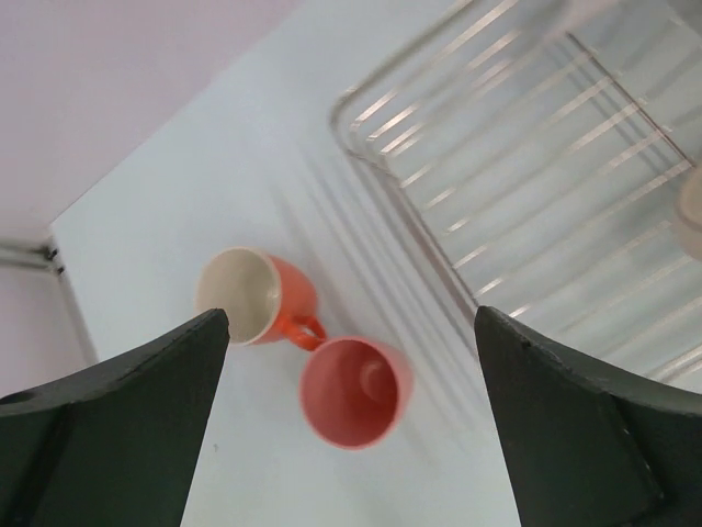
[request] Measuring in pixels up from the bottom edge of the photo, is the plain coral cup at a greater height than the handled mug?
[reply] no
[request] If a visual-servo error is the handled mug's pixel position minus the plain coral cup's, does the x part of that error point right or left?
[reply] left
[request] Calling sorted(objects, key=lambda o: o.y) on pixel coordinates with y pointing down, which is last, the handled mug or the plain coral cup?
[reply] the plain coral cup
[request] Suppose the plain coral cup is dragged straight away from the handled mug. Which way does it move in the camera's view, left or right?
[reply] right
